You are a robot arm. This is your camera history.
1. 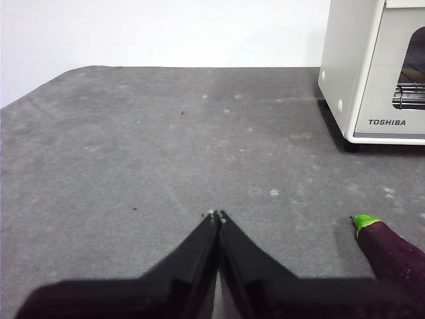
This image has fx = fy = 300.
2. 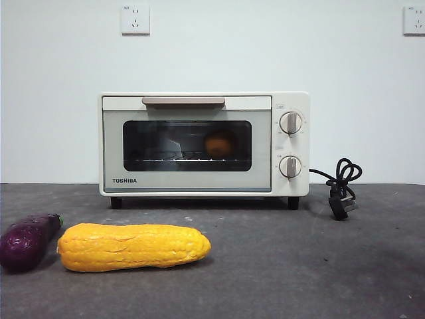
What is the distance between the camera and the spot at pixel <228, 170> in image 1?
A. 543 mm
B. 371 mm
B
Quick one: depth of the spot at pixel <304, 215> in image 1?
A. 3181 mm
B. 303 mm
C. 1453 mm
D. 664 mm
B
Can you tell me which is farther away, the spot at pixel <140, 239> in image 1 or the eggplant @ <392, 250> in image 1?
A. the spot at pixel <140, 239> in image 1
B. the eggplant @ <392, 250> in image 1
A
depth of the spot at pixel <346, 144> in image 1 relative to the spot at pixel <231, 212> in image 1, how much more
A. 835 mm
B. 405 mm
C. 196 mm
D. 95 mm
D
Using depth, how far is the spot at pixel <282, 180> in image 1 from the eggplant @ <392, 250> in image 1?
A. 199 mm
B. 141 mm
B
